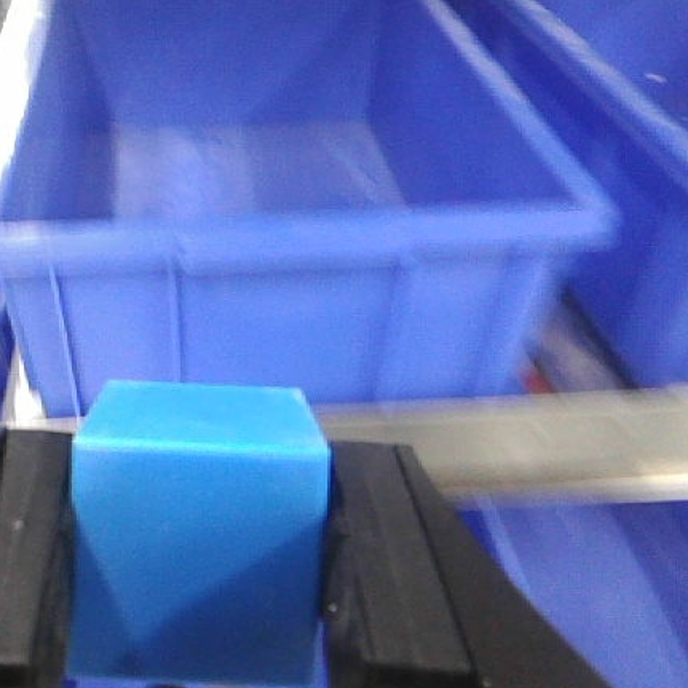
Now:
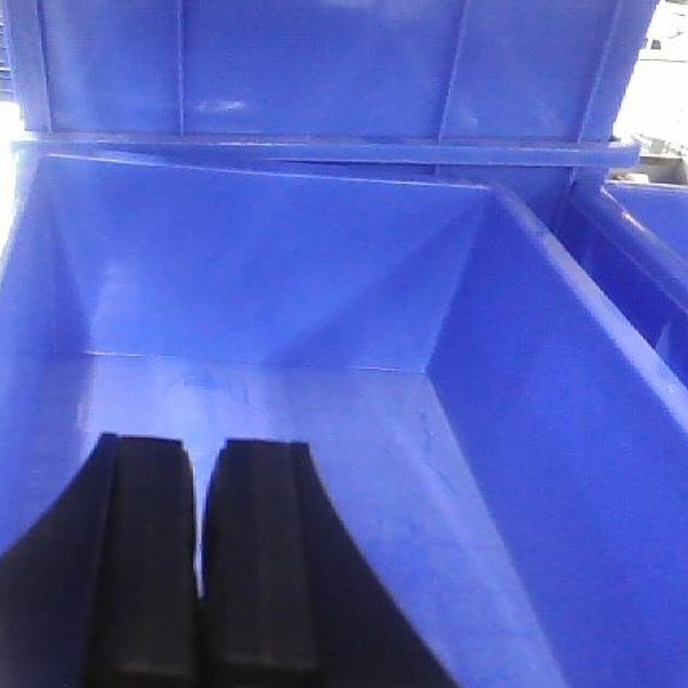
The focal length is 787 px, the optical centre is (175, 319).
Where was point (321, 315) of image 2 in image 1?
[281, 79]
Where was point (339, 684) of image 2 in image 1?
on the gripper
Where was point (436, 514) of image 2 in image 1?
[362, 197]
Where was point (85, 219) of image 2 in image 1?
[97, 22]
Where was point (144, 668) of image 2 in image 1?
on the gripper
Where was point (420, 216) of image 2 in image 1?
out of view
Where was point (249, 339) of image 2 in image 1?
[230, 105]
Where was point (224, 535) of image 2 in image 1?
on the gripper
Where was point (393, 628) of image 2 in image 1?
on the gripper
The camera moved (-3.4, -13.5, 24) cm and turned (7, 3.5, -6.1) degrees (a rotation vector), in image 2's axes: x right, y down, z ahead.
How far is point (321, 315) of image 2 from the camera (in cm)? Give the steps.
Match in image 1: (281, 79)
Lens distortion: small
Without the rotation = (281, 79) rotated by (-7, -3.5, 6.1) degrees = (249, 191)
Shift in y = 191 - 315 = -124 px
Pixels from centre = 191 - 319 = -128 px
Depth = (focal length × move down - pixels from centre × move ahead) / shift = (787 × (-13.5) - (-128) × 24) / (-124) = (-10624.5 - (-3072)) / (-124) = -7552.5 / (-124) = 60.9 cm
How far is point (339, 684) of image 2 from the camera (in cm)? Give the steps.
Match in image 1: it moves with the camera, so can't triangulate
Depth by eye ≈ 7.0 cm
